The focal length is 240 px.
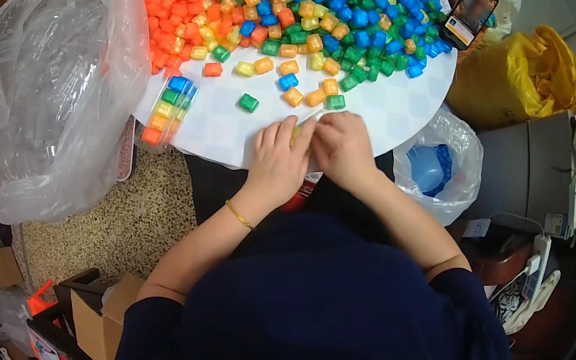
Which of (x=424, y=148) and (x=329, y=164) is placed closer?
(x=329, y=164)

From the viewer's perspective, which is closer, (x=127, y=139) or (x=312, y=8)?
(x=312, y=8)

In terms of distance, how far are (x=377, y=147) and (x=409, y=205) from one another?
0.380 feet

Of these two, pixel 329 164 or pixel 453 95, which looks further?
pixel 453 95

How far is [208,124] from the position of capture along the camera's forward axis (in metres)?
0.358

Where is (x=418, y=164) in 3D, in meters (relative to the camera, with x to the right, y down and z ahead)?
(0.448, -0.040, 0.740)

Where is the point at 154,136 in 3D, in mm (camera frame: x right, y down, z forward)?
(-193, -60, 309)

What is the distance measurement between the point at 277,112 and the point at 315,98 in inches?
2.54

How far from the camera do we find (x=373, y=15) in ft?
1.016

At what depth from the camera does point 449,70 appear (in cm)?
39.1

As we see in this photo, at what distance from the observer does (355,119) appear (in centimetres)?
31.7

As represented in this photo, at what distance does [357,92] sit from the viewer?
37.1 centimetres

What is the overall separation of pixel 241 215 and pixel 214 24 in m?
0.316

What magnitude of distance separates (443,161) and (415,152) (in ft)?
0.649

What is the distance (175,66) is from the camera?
343 millimetres

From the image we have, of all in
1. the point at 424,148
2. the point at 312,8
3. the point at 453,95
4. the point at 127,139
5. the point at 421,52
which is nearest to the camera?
the point at 312,8

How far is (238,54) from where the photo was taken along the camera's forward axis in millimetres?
362

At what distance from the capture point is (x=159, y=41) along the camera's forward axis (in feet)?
1.021

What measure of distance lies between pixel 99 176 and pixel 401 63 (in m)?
0.636

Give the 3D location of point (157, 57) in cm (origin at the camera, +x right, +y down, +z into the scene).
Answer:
(-22.0, -20.6, 32.7)

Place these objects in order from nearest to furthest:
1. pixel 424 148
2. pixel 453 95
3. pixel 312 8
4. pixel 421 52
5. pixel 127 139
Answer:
pixel 312 8, pixel 421 52, pixel 127 139, pixel 424 148, pixel 453 95

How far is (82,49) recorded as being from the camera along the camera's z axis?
0.333 metres

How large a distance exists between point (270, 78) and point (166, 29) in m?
0.197
